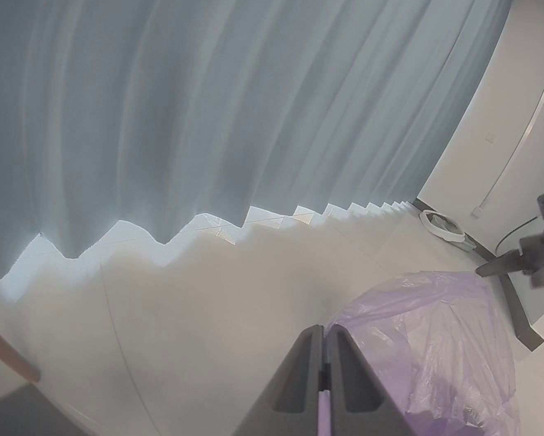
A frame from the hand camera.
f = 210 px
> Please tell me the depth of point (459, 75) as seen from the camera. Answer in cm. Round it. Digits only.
82
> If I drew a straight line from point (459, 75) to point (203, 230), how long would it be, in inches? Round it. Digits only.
63
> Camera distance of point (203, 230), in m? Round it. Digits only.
0.62
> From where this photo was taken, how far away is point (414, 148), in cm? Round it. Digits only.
101
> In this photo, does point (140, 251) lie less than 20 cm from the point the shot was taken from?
no
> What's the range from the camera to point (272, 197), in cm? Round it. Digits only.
72
